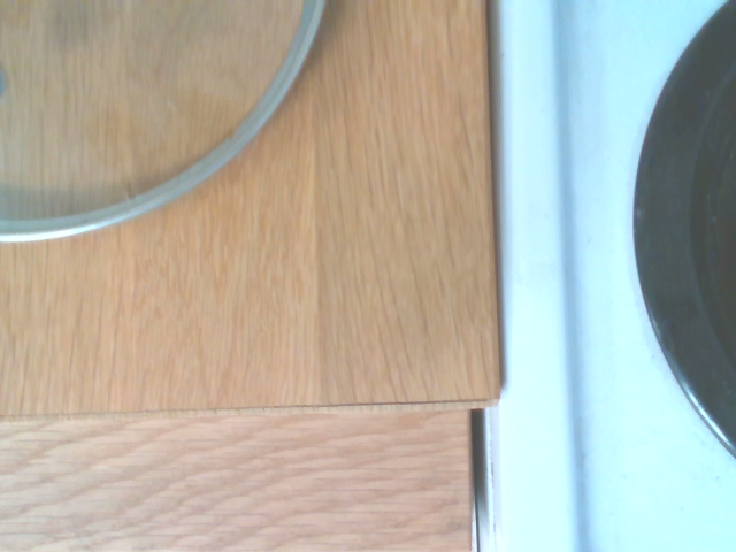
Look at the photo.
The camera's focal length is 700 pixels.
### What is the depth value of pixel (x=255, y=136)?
About 278 mm

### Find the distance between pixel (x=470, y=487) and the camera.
About 277 mm

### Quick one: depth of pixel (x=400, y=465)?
About 278 mm

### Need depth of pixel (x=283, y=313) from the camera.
About 273 mm

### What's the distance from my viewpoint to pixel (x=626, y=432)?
About 269 mm

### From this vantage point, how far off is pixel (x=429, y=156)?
About 274 mm

